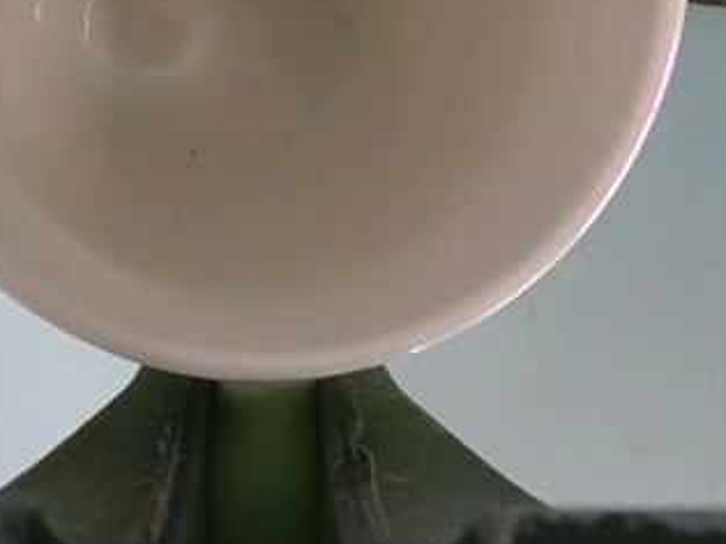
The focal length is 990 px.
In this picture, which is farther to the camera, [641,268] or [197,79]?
[641,268]

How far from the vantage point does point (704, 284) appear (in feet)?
0.880

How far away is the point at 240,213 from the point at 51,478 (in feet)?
0.170

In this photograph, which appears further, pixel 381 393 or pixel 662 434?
pixel 662 434

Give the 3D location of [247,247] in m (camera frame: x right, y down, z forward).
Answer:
(-0.014, -0.003, 0.120)

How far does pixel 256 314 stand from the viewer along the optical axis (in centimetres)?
10.2

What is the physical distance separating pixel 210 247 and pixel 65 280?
2.8 cm

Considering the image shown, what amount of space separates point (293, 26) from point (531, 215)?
55mm

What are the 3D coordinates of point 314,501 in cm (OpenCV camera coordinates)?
(-0.4, 1.8, 7.9)

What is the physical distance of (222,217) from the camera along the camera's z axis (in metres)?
0.127

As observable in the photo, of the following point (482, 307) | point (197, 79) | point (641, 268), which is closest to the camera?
point (482, 307)

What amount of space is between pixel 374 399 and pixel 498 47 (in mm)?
45

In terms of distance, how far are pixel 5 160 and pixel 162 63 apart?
0.038 m

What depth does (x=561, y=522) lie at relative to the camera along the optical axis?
0.035 m

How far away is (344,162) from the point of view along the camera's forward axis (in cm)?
13.0

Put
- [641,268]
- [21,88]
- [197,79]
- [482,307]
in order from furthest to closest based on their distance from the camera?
[641,268]
[197,79]
[21,88]
[482,307]

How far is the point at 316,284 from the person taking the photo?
10.9cm

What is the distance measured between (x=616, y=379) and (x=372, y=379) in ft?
0.573

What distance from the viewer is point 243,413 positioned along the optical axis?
10.4 centimetres

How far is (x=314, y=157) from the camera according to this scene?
134 millimetres

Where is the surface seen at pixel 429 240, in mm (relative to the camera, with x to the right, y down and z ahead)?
(7, -4, 110)

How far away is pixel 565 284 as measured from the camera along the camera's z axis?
26.8 centimetres

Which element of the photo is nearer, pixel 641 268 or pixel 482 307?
pixel 482 307
